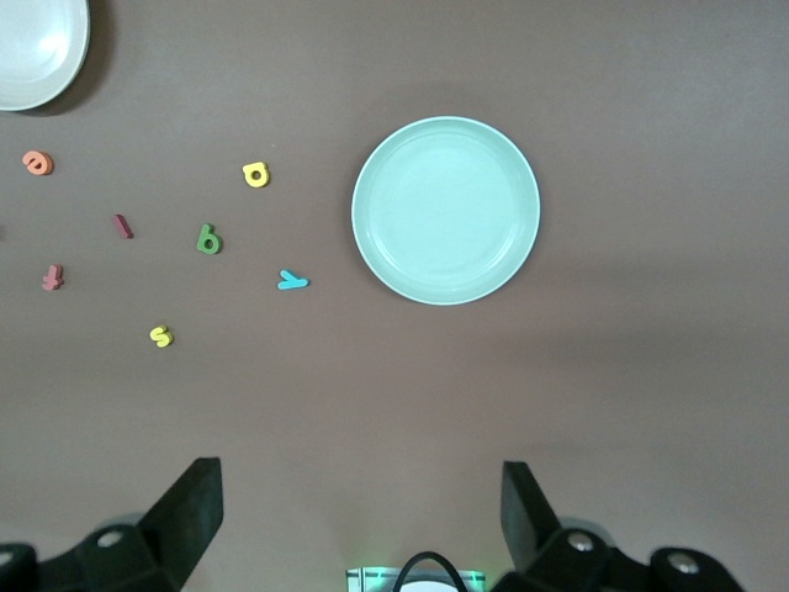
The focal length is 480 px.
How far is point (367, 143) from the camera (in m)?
0.513
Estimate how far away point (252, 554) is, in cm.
68.0
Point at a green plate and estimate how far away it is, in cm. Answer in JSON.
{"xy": [445, 210], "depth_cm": 52.5}
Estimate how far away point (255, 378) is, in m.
0.599
